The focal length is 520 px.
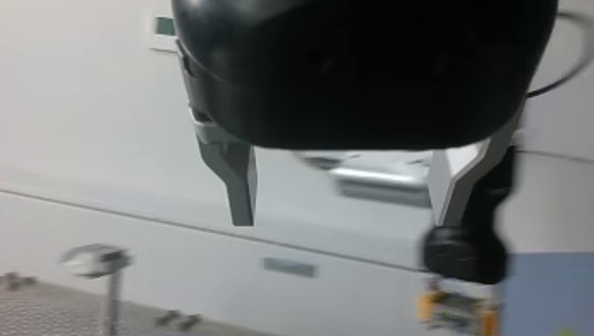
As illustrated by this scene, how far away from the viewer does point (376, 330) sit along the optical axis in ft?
3.450

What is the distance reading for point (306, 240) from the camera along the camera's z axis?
3.731 ft

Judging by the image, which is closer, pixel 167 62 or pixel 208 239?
pixel 208 239

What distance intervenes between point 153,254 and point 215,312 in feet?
0.632

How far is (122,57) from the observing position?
4.740 ft

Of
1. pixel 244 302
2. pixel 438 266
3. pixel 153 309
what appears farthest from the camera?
pixel 244 302

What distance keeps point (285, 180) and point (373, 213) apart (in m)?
0.238

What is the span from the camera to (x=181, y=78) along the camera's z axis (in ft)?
4.612

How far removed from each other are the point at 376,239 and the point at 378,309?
0.233 metres

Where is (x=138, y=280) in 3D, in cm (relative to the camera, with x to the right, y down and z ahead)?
(-36.1, 25.6, 118.2)

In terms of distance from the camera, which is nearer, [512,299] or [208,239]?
[512,299]

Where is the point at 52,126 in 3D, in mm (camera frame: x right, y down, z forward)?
(-688, -117, 1494)

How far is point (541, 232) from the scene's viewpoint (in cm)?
115.3

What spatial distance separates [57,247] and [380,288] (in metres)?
0.752

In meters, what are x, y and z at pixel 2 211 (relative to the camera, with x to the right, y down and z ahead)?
(-0.703, 0.105, 1.259)

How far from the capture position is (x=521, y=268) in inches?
38.71

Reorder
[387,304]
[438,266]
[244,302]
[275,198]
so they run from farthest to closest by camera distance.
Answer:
[275,198] → [244,302] → [387,304] → [438,266]

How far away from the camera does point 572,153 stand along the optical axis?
1144mm

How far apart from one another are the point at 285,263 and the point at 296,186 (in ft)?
0.929

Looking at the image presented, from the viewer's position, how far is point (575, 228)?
1.137 metres

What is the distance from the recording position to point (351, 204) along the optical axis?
51.12 inches

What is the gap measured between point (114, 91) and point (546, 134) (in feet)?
3.610
